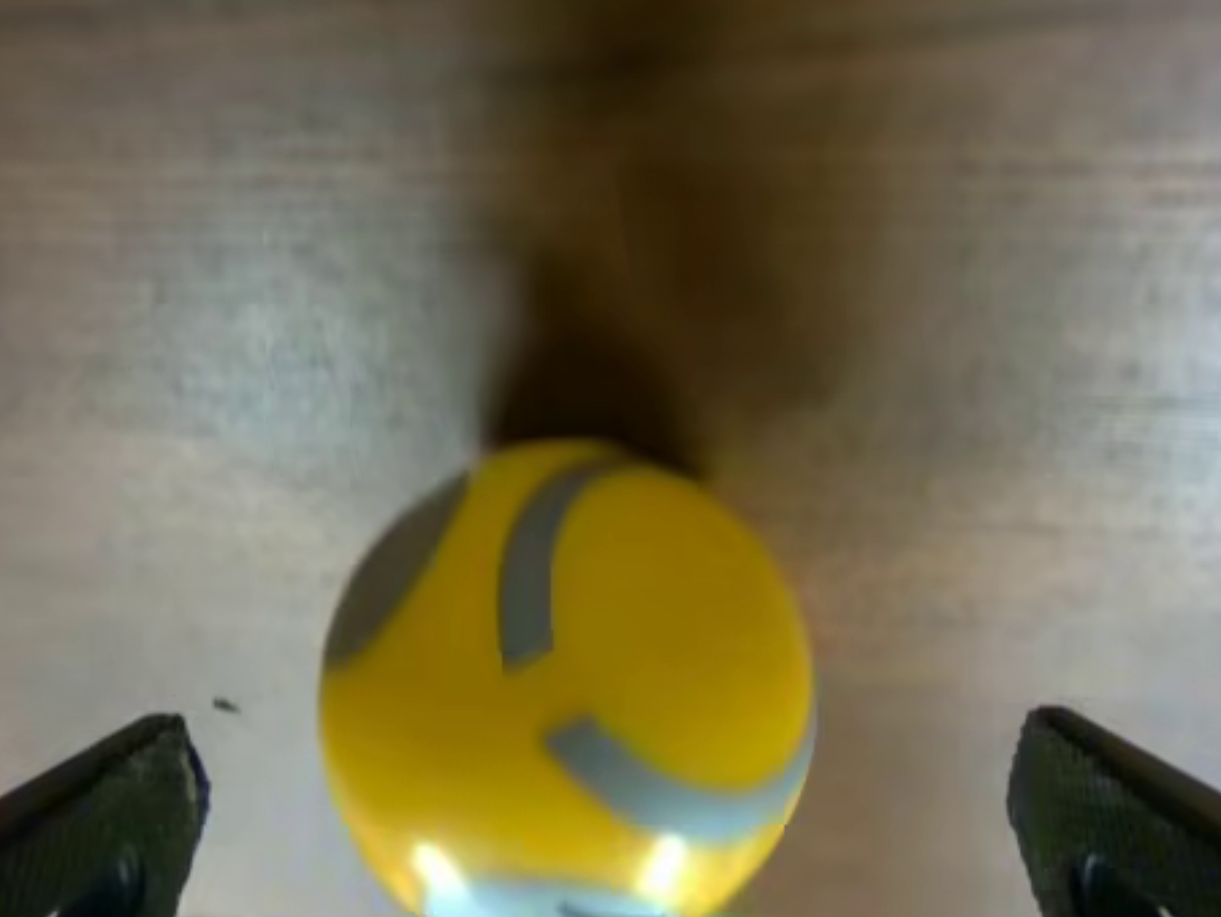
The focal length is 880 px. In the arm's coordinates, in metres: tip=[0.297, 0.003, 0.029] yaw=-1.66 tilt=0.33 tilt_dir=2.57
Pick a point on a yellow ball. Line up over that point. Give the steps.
Yellow ball: pixel (571, 701)
Where the gripper would land: (653, 494)
Offset right in the picture ≈ -0.003 m
Offset up in the picture ≈ 0.019 m (as if seen from straight overhead; perspective puts the point's pixel below the landing spot)
Picture right, in the arm's axes = (cos(yaw), sin(yaw)) = (cos(-1.66), sin(-1.66)) = (-0.089, -0.996)
Picture up, in the arm's axes = (-sin(yaw), cos(yaw)) = (0.996, -0.089)
Move = offset right · picture right + offset up · picture up = -0.003 · (-0.089, -0.996) + 0.019 · (0.996, -0.089) = (0.019, 0.001) m
New position = tip + move = (0.297, 0.003) + (0.019, 0.001) = (0.316, 0.004) m
Distance to move = √(0.019² + 0.001²) = 0.019 m
Lined up to begin with (within 0.02 m)? 0.019 < 0.02, so yes
